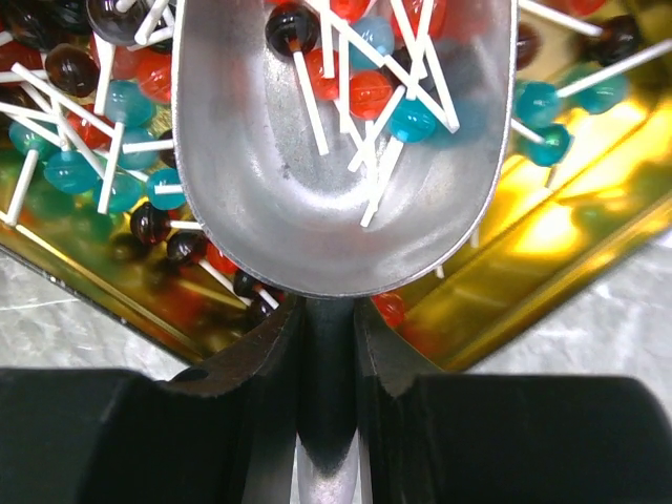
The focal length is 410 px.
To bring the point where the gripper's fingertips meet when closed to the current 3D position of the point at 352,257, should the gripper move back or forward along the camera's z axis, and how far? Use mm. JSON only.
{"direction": "back", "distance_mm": 33}

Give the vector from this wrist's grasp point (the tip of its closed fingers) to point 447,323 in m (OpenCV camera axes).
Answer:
(0.045, 0.010, 0.008)

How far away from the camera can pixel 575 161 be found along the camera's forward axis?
5.82 inches

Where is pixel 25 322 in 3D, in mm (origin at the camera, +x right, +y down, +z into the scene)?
(-138, 32, 177)

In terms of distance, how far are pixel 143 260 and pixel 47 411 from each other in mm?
115

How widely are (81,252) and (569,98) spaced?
0.159 m

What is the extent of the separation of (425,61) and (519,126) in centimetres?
4.0

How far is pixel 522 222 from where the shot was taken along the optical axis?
157mm

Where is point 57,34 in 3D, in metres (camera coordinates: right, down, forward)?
(-0.077, -0.058, 0.109)

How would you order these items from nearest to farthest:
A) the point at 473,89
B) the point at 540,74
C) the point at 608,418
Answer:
the point at 608,418 < the point at 473,89 < the point at 540,74

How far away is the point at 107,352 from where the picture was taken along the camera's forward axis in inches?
7.32

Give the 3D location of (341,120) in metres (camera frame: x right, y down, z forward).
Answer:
(-0.001, -0.037, 0.117)

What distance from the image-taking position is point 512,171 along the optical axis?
149 millimetres

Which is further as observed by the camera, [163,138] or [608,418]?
[163,138]

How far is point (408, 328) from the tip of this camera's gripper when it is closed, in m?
0.038

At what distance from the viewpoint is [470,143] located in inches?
4.42

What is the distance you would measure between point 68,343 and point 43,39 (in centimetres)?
13.1

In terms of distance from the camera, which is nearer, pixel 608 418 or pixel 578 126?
pixel 608 418

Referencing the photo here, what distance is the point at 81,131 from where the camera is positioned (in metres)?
0.118

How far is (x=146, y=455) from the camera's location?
31mm

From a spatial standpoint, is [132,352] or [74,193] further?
[132,352]

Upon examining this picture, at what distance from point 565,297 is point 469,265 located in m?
0.042

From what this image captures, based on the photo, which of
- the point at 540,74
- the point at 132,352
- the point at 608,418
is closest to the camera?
the point at 608,418

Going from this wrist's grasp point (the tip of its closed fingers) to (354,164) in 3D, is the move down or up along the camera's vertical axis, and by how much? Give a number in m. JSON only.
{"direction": "up", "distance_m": 0.044}

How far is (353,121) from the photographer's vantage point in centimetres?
12.1

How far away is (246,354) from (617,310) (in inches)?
7.12

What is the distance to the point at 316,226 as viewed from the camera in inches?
4.73
